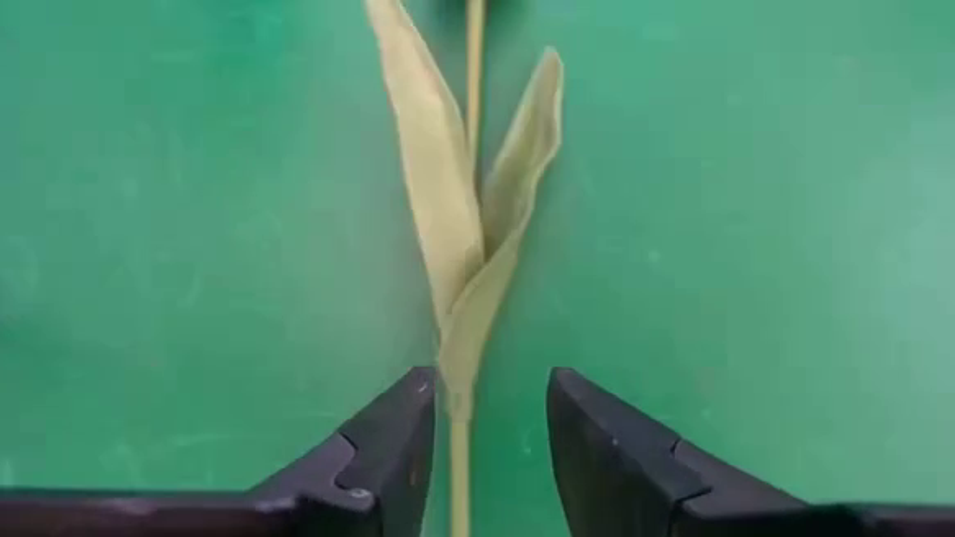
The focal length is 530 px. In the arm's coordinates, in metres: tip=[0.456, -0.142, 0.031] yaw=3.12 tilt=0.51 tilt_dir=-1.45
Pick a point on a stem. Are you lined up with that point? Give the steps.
Stem: at (456, 508)
Spot straight below the gripper: (492, 390)
Error right in the picture: about -0.010 m
Error up in the picture: about -0.032 m
Picture right, in the arm's axes = (cos(yaw), sin(yaw)) = (cos(3.12), sin(3.12)) = (-1.000, 0.022)
Picture up, in the arm's axes = (-sin(yaw), cos(yaw)) = (-0.022, -1.000)
Move = error right * picture right + error up * picture up = -0.010 * (-1.000, 0.022) + (-0.032) * (-0.022, -1.000) = (0.011, 0.032) m
Target = tip + move = (0.456, -0.142) + (0.011, 0.032) = (0.467, -0.110) m
Length of the move = sqrt(0.011^2 + 0.032^2) = 0.034 m
Lined up (within 0.02 m)? 0.034 >= 0.02, so no
